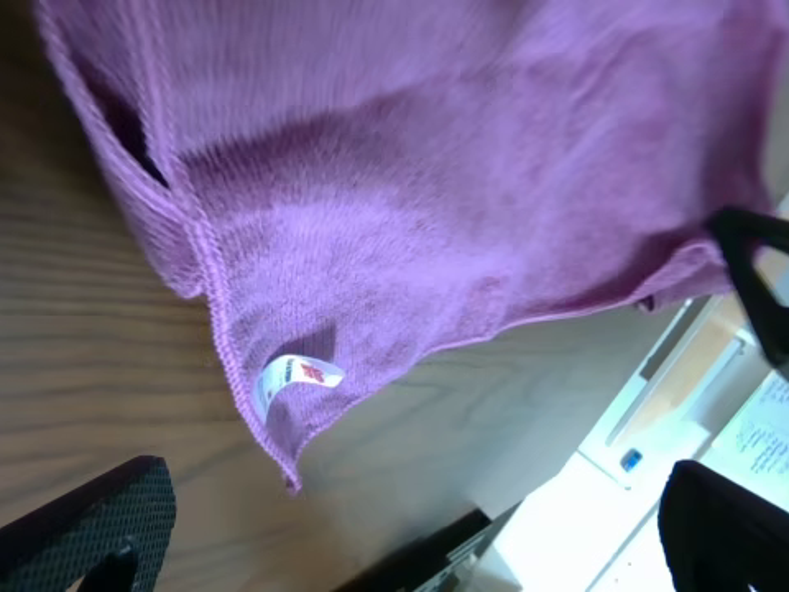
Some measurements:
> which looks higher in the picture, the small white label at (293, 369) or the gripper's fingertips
the small white label at (293, 369)
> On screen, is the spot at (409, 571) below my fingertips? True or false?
true
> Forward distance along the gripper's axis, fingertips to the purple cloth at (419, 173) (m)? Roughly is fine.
0.09 m
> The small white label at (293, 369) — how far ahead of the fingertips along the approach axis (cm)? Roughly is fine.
8 cm
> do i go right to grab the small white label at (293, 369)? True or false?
false
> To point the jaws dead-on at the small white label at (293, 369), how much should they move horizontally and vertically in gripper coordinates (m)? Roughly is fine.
0.04 m to the left; 0.03 m down
